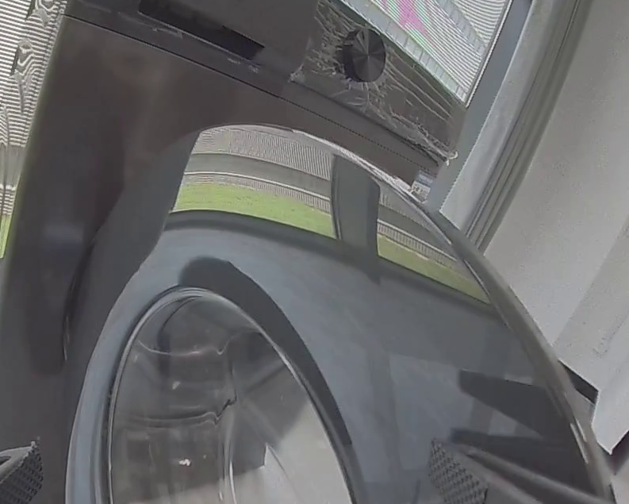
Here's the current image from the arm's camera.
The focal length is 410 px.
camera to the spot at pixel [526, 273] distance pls That's 257.7 centimetres.
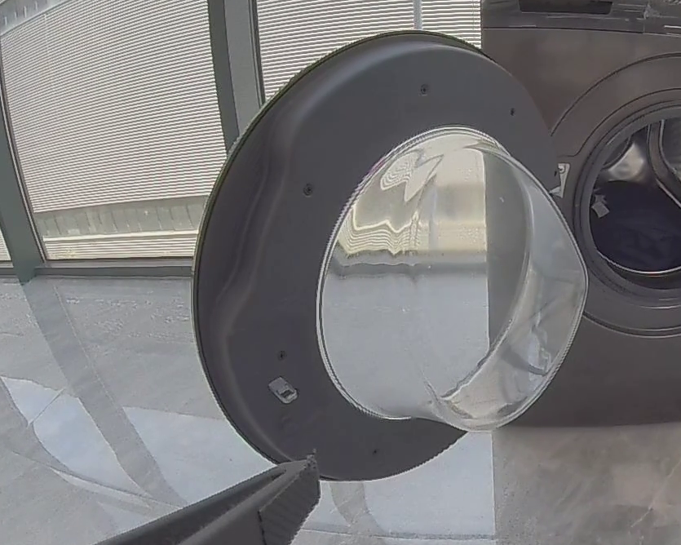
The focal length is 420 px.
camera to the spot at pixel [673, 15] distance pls That's 35.4 centimetres.
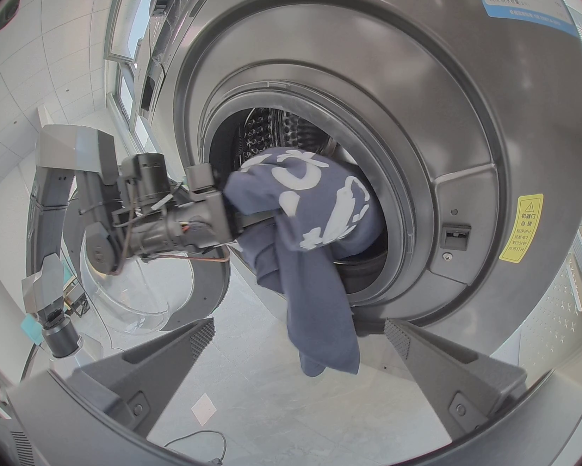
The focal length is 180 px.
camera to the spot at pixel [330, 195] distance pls That's 12.1 centimetres.
